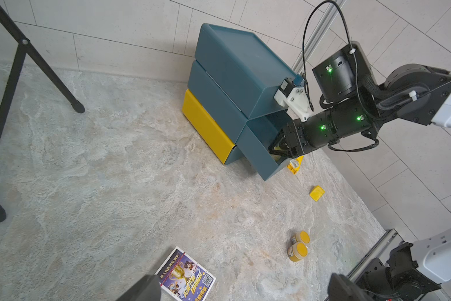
How far forward is the printed card, measured from the fingertips along where the gripper points?
142 mm

Determine if the end effector, advanced 870 mm along its pointing direction, would still be short of the shut yellow bottom drawer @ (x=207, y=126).
no

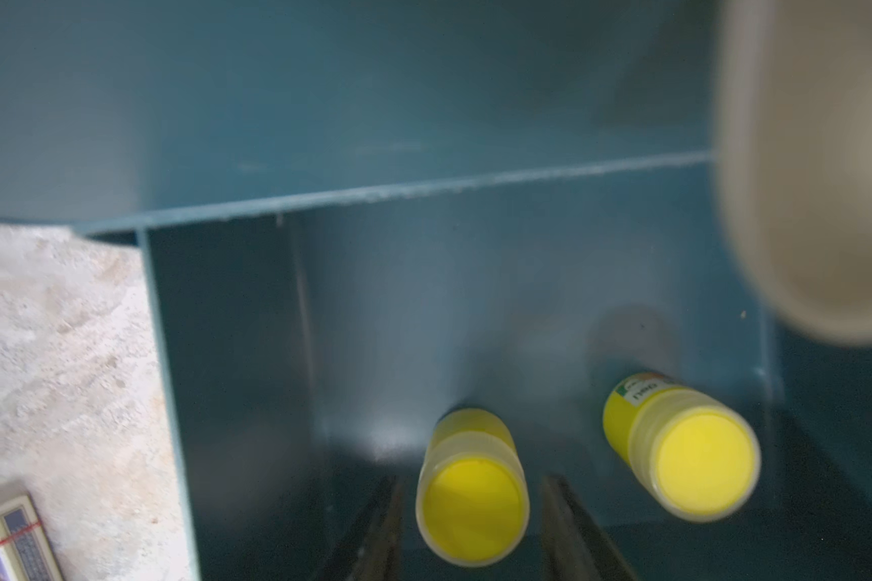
How far forward is the pulled-out teal drawer @ (x=368, y=299), measured from the fingertips along where the gripper points?
72 mm

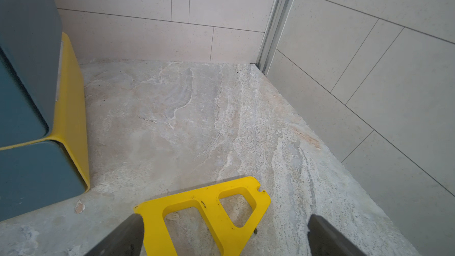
How far forward is the flat yellow plastic triangle @ (x=210, y=199), measured from the fingertips along where the gripper points?
62 mm

